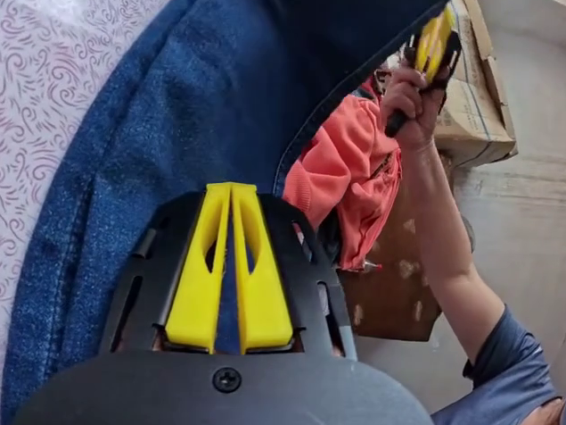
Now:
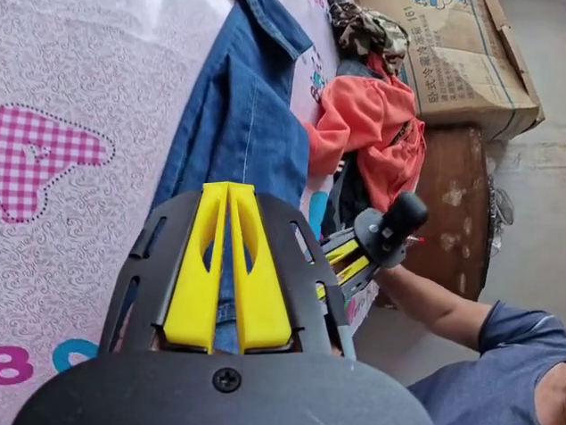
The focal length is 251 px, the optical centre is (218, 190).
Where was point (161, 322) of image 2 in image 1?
on the gripper
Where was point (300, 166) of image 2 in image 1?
hidden
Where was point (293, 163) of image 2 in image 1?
hidden
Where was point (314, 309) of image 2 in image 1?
on the gripper
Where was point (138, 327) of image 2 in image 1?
on the gripper
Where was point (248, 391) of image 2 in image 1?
on the gripper
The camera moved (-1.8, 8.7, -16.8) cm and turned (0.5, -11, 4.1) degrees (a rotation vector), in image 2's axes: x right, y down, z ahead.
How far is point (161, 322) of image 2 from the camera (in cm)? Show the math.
In image 1: it moves with the camera, so can't triangulate
Estimated depth: about 6.5 cm
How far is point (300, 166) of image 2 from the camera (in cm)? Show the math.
In image 1: hidden, so can't triangulate
Estimated depth: about 39.1 cm
